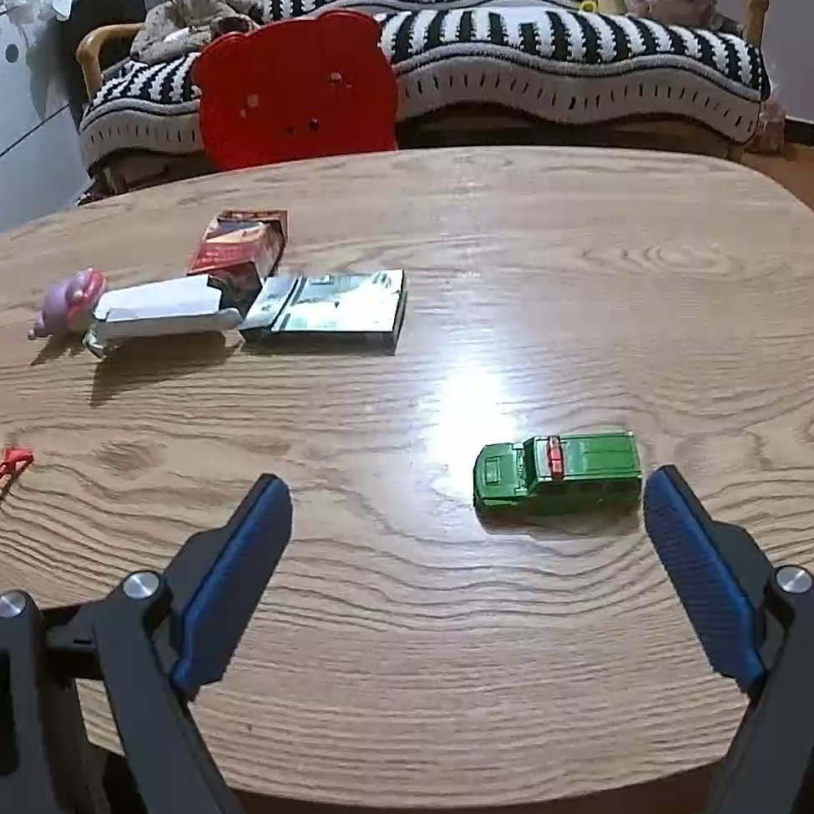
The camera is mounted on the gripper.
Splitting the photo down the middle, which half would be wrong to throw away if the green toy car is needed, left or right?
right
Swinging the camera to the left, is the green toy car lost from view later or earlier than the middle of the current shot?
earlier
